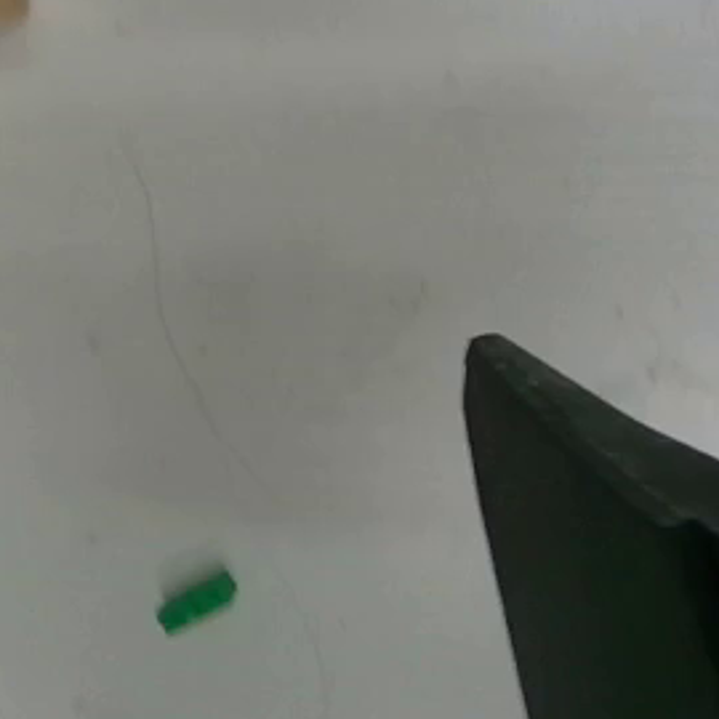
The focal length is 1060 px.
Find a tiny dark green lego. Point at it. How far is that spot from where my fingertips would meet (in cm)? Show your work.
Where the fingertips would meet: at (197, 362), depth: about 14.9 cm
Tiny dark green lego: at (209, 597), depth: about 31.2 cm
Ahead = object depth - fingertip depth = 31.2 - 14.9 = 16.3 cm
Right of the fingertips: about -0.2 cm
Down from the fingertips: about 9.1 cm
Distance = sqrt(ahead^2 + right^2 + down^2) = sqrt(16.3^2 + (-0.2)^2 + 9.1^2) = 18.7 cm
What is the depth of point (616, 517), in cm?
8.9
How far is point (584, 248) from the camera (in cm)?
27.1
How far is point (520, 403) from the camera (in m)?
0.12
